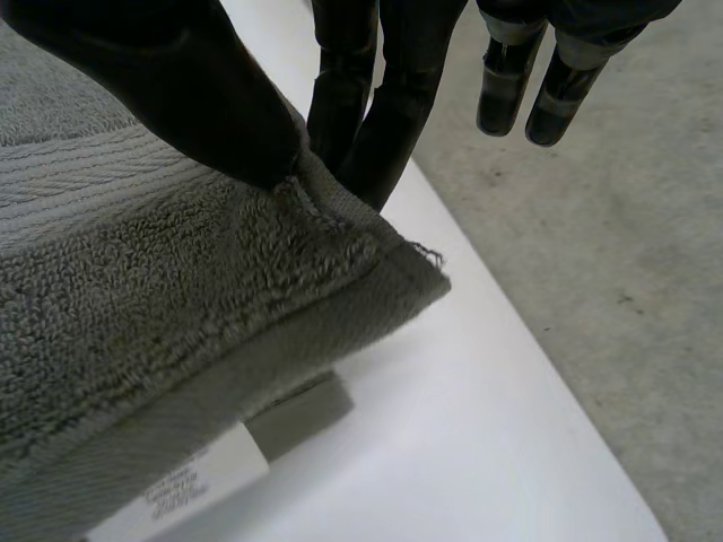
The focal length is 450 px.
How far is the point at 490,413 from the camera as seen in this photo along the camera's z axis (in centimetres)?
35.2

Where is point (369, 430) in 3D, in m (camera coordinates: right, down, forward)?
(0.007, 0.091, 0.248)

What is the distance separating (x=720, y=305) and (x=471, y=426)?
301mm

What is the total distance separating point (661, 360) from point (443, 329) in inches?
10.16

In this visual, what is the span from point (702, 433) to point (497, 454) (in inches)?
10.71

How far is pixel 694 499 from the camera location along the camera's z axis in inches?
17.65

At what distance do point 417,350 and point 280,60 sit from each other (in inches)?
13.53

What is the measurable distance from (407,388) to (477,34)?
0.470 meters

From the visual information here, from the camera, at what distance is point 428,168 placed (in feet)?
1.975

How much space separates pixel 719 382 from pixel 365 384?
389 millimetres

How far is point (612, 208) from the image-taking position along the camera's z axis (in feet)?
1.567

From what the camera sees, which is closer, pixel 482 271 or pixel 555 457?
pixel 555 457

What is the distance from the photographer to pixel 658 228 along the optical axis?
455 millimetres

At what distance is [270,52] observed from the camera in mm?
466

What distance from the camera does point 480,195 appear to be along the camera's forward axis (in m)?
0.562

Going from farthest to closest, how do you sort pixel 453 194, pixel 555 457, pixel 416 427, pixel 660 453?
pixel 453 194, pixel 660 453, pixel 555 457, pixel 416 427

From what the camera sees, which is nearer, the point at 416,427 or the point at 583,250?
the point at 416,427

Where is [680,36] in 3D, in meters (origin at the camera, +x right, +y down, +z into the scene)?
(0.320, -0.229, 0.437)

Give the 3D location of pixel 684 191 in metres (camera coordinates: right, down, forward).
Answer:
(0.327, -0.076, 0.441)

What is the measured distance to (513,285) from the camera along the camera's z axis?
54.3 cm

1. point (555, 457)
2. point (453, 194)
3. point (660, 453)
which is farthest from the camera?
point (453, 194)

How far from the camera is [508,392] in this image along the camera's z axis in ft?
1.302
